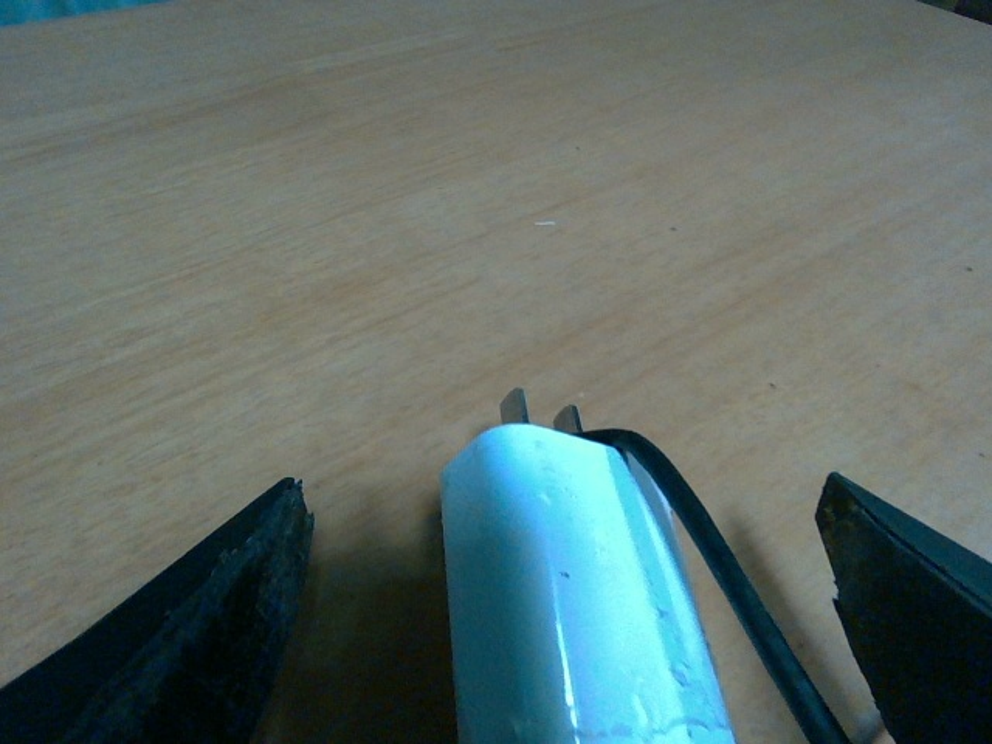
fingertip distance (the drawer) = not found
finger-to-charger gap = 2.2 centimetres
